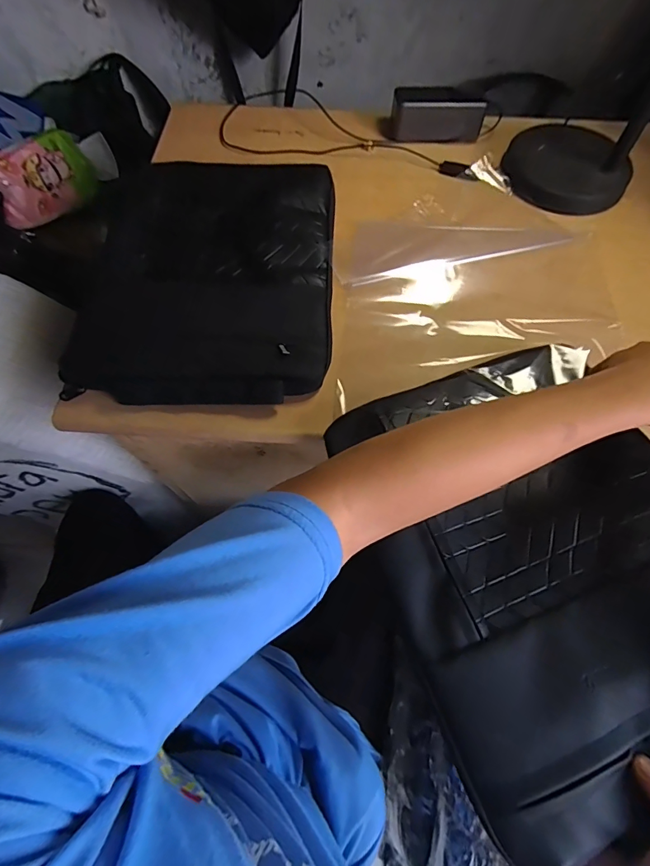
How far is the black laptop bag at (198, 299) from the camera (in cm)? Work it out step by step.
Opposite edges: (62, 354), (331, 354)
Real span ≈ 30.5 cm
Span in the image = 331 - 62 = 269 px
Focal length ≈ 410 px
Distance from the camera = focal length * real span / span in the image = 410 * 30.5 / 269 = 46.5 cm
